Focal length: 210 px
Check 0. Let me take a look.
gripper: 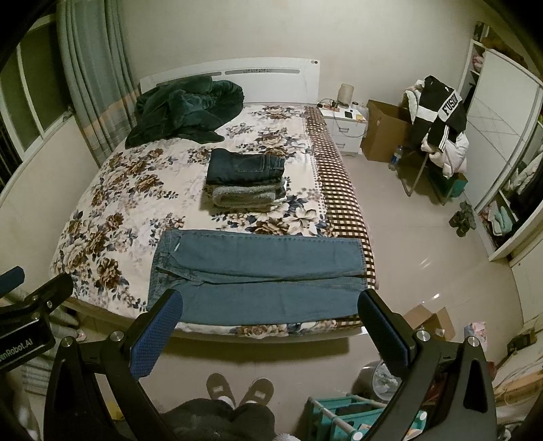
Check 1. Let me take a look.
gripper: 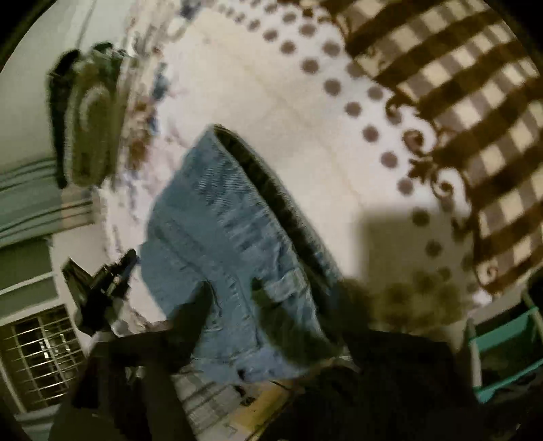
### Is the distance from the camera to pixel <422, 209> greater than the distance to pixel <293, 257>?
No

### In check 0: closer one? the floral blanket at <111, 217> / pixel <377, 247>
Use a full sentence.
Between pixel <377, 247> and the floral blanket at <111, 217>, the nearer to the camera turns out to be the floral blanket at <111, 217>.

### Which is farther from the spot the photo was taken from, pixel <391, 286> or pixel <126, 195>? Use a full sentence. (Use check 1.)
Comparing pixel <126, 195> and pixel <391, 286>, the more distant object is pixel <126, 195>.

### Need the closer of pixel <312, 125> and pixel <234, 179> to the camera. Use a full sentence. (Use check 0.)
Of pixel <312, 125> and pixel <234, 179>, the shallower in depth is pixel <234, 179>.

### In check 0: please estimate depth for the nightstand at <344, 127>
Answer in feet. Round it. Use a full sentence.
The nightstand at <344, 127> lies at roughly 6 feet from the camera.

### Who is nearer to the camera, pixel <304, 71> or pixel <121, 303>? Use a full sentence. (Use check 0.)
Of pixel <304, 71> and pixel <121, 303>, the one in front from the camera's view is pixel <121, 303>.

